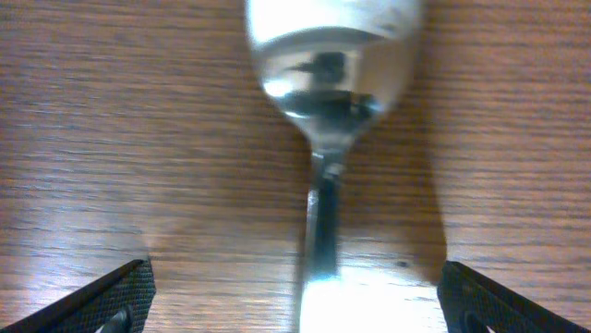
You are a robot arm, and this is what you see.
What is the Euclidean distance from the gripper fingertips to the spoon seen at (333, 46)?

About 6.8 centimetres.

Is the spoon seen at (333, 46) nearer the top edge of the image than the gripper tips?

Yes.

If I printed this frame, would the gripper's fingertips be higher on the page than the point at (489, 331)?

Yes.

